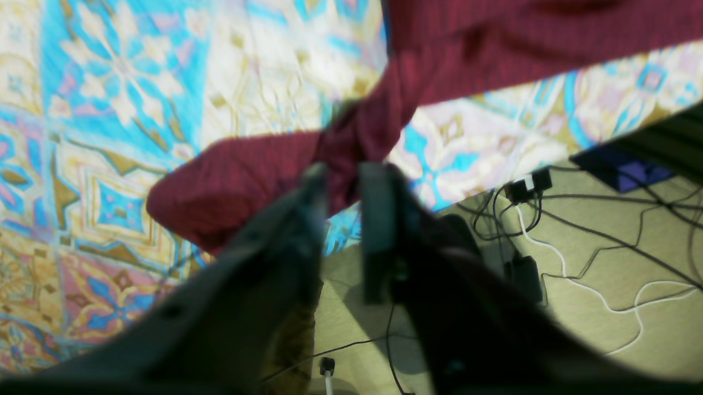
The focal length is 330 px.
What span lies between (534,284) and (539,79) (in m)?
1.107

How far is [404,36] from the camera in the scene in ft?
0.522

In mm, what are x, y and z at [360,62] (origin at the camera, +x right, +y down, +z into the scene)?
(5, -69, 172)

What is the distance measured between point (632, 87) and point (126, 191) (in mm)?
294

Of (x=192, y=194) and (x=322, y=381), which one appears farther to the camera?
(x=322, y=381)

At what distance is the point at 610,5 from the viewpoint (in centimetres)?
15.3

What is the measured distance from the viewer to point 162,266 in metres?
0.227

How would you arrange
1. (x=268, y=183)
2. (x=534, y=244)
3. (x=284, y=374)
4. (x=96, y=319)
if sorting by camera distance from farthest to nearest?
(x=534, y=244) → (x=284, y=374) → (x=96, y=319) → (x=268, y=183)

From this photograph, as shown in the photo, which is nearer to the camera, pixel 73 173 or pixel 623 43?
pixel 623 43

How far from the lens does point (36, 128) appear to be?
19.4 centimetres

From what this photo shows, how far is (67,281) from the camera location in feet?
0.789

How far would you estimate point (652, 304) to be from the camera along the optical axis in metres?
1.157

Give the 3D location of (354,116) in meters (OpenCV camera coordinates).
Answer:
(0.002, -0.043, 0.179)

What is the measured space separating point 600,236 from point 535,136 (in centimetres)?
114.4

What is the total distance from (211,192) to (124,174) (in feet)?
0.190

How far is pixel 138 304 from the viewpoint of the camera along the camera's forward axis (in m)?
0.240

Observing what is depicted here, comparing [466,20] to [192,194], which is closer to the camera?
[466,20]

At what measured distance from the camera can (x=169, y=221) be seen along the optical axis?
0.209 m

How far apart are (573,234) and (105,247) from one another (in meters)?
1.229

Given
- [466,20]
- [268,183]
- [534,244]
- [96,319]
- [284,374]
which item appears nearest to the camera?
[466,20]

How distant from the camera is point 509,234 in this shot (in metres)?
1.072

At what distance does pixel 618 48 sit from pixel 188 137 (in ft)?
0.748

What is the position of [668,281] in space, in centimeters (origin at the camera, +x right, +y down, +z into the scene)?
(110.1, 29.0, 111.6)
